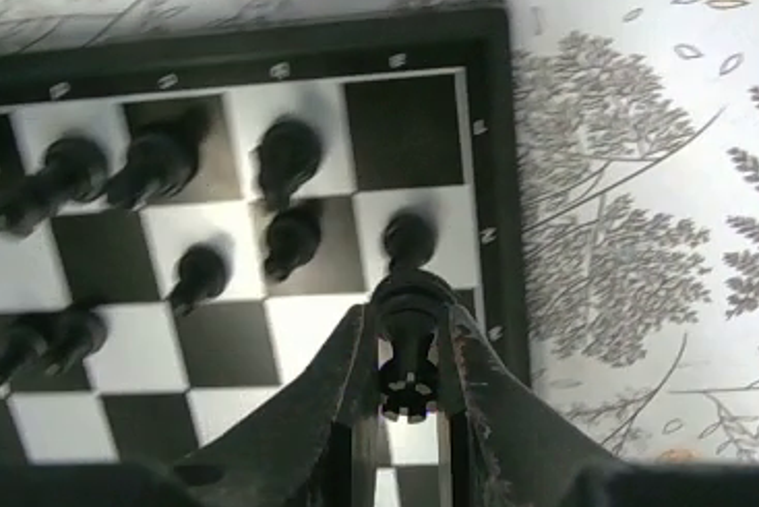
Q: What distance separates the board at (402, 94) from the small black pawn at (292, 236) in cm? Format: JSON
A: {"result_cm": 5.1}
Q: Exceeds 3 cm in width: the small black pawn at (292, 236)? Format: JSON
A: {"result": false}
